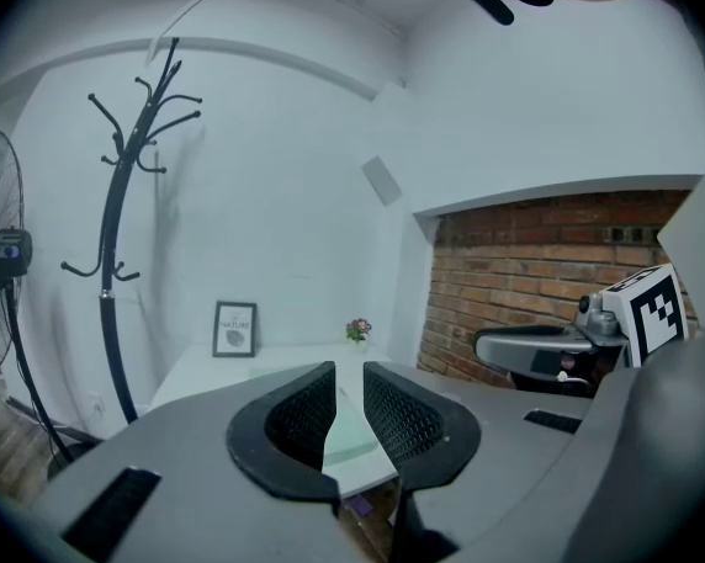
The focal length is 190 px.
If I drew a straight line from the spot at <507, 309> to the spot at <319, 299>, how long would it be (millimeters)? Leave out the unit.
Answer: 738
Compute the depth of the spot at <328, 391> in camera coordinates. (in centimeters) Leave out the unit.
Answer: 9.8
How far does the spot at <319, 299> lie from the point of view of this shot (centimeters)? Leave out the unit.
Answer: 80.8
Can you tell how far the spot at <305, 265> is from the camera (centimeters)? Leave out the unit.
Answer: 76.3
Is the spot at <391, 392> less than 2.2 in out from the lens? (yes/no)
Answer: No
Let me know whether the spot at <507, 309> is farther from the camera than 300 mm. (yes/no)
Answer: Yes
